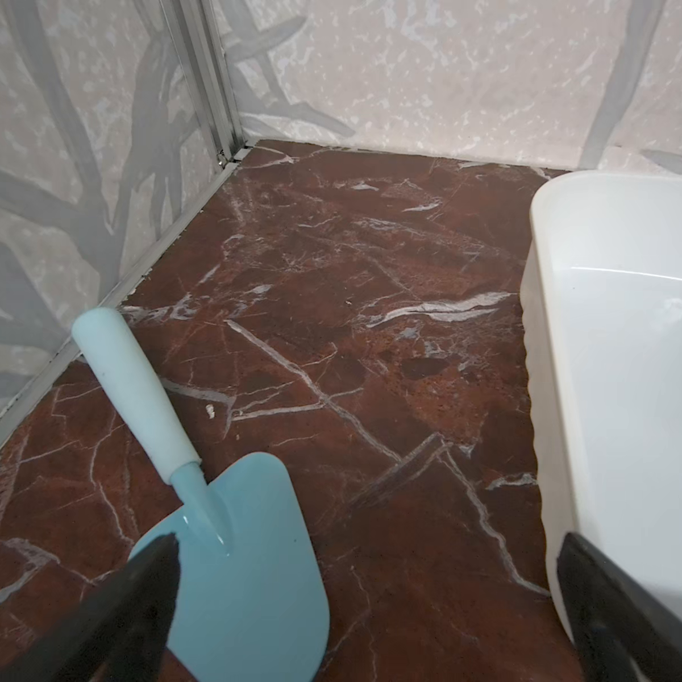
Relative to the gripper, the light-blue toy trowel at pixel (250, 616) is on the left.
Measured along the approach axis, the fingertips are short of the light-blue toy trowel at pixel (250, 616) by 0.023 m.
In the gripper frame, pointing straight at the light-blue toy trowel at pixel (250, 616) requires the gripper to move down.
